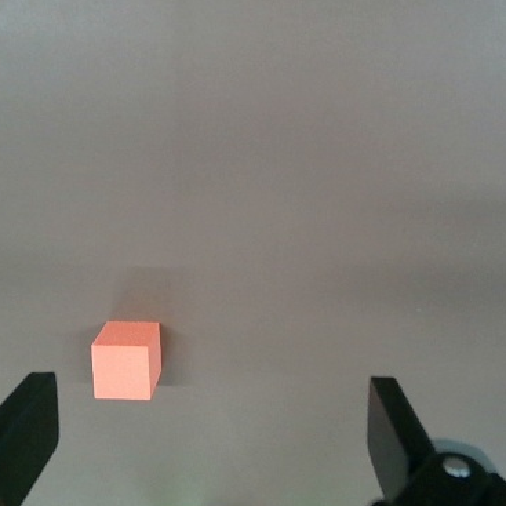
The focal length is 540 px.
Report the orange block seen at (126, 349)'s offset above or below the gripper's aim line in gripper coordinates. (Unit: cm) Down: 14.9 centimetres
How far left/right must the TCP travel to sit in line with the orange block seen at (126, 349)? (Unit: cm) Left: 11.8 centimetres
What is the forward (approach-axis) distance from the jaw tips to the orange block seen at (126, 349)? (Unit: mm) Approximately 378 millimetres
